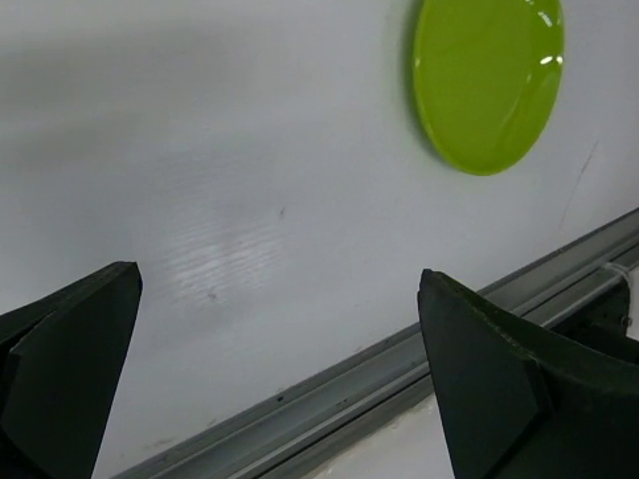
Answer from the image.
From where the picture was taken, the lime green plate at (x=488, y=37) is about 34.5 cm away.
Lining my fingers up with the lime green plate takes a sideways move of 13.2 cm to the right.
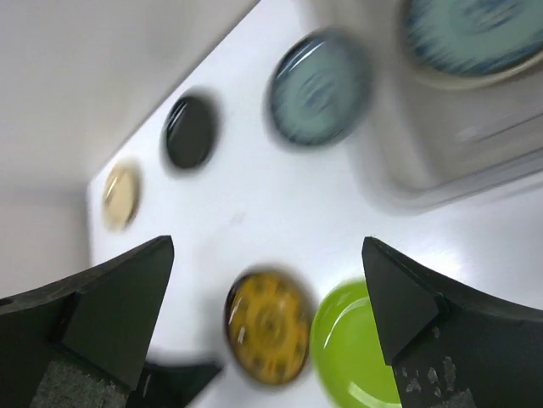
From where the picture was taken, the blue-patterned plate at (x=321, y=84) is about 42.5 cm away.
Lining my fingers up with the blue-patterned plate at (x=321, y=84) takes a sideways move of 5.7 cm to the right.
